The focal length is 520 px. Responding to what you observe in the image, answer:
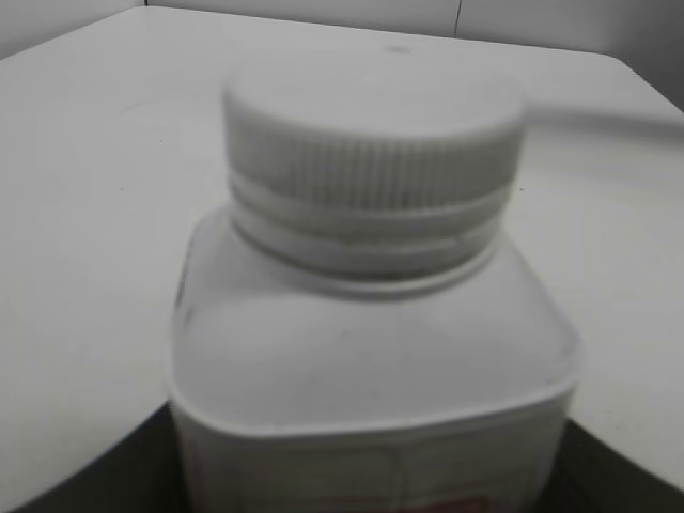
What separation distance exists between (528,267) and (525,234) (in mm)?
33

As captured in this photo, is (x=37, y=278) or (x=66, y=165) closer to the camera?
(x=37, y=278)

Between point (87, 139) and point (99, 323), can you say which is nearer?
point (99, 323)

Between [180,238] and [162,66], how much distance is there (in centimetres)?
27.0

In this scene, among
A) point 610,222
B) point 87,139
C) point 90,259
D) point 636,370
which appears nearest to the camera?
point 636,370

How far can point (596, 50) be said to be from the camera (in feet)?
1.958

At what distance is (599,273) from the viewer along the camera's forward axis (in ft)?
0.832

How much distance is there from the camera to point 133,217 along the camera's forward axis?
26.5cm

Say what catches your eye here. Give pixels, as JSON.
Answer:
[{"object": "ribbed cap", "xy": [374, 140]}]

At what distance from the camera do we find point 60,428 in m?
0.164

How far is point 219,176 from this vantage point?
0.307 metres

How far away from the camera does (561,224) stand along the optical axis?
288 mm

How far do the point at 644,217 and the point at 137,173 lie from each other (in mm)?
289

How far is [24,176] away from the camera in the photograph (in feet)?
0.954

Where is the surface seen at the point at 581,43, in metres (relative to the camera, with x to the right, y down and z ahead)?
(0.270, -0.220, 0.597)

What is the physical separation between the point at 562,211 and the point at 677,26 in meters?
0.418

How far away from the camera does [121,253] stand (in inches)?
9.43

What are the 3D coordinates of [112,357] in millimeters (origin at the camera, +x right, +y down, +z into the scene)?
(-82, 42, 189)
